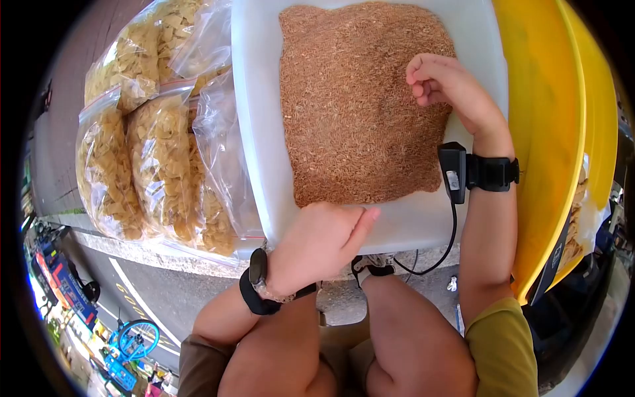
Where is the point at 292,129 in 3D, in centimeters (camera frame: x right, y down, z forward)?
(-5.5, -10.3, 26.2)

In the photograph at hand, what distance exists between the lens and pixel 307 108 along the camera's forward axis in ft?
0.842

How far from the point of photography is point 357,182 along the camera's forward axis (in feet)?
0.966

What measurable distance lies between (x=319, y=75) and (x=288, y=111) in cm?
7.0

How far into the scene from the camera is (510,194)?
16.4cm

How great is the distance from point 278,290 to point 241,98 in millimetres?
199

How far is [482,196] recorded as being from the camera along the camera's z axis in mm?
184

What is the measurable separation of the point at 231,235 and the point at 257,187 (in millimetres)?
84

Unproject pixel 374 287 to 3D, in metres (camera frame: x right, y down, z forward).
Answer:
(0.078, 0.153, 0.349)

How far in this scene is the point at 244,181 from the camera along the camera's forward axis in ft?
0.653

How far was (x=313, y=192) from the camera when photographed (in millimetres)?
305

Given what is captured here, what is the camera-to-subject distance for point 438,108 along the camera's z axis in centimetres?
24.5

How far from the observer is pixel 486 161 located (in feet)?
0.534

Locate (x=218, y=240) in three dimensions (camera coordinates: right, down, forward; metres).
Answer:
(-0.143, 0.045, 0.225)

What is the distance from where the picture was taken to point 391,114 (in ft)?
0.881
